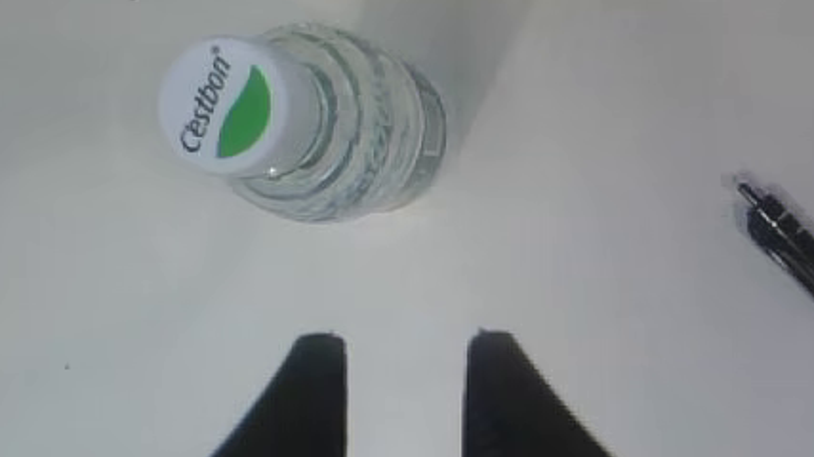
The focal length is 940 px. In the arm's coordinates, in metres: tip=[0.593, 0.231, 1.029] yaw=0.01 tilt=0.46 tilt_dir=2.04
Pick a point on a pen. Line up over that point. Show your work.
Pen: at (773, 225)
Where the gripper would land: (532, 260)
Offset right in the picture ~ 0.087 m
Offset up in the picture ~ 0.015 m
Picture right, in the arm's axes = (cos(yaw), sin(yaw)) = (cos(0.01), sin(0.01)) = (1.000, 0.010)
Picture up, in the arm's axes = (-sin(yaw), cos(yaw)) = (-0.010, 1.000)
Move = offset right * picture right + offset up * picture up = 0.087 * (1.000, 0.010) + 0.015 * (-0.010, 1.000) = (0.087, 0.016) m
Target = tip + move = (0.593, 0.231) + (0.087, 0.016) = (0.680, 0.247) m
Distance to move = sqrt(0.087**2 + 0.016**2) = 0.088 m
Already lined up (within 0.02 m)? 0.088 >= 0.02, so no
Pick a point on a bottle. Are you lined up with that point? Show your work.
Bottle: at (319, 124)
Where the gripper would land: (532, 260)
Offset right in the picture ~ -0.040 m
Offset up in the picture ~ 0.042 m
Picture right, in the arm's axes = (cos(yaw), sin(yaw)) = (cos(0.01), sin(0.01)) = (1.000, 0.010)
Picture up, in the arm's axes = (-sin(yaw), cos(yaw)) = (-0.010, 1.000)
Move = offset right * picture right + offset up * picture up = -0.040 * (1.000, 0.010) + 0.042 * (-0.010, 1.000) = (-0.040, 0.042) m
Target = tip + move = (0.593, 0.231) + (-0.040, 0.042) = (0.553, 0.273) m
Distance to move = sqrt((-0.040)**2 + 0.042**2) = 0.058 m
Lined up (within 0.02 m)? 0.058 >= 0.02, so no
